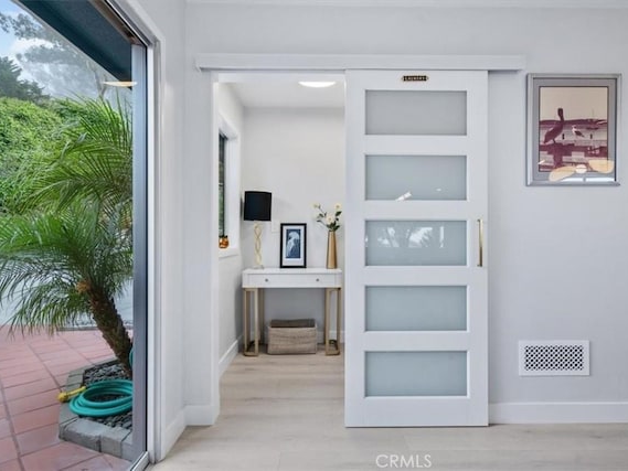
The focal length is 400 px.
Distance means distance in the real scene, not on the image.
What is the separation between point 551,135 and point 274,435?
2369mm

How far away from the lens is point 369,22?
2385 millimetres

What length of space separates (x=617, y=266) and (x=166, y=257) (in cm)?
261

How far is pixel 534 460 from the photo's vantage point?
6.53 ft

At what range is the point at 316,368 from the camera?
331 cm

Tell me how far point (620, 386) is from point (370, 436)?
1557mm

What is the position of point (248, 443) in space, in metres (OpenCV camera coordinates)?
(-0.35, 1.12, 2.17)

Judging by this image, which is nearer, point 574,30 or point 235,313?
point 574,30

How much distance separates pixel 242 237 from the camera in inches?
159

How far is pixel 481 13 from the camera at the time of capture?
2.37m

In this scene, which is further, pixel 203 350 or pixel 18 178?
pixel 203 350

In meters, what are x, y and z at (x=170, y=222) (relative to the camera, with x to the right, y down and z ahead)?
(-0.77, -0.07, 2.18)

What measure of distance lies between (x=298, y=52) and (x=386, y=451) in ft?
7.48

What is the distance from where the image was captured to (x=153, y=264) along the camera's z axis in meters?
2.04

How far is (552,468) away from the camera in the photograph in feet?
6.32

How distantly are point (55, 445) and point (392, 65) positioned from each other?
2433mm

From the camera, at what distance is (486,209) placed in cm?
232

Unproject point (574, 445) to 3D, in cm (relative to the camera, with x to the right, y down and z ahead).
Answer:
(140, 113, 213)

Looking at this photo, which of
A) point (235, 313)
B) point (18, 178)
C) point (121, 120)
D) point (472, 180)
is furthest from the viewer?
point (235, 313)

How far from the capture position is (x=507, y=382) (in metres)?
2.39

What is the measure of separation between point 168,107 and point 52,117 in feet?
2.58

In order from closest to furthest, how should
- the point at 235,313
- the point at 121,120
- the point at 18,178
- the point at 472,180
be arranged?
the point at 18,178 → the point at 121,120 → the point at 472,180 → the point at 235,313
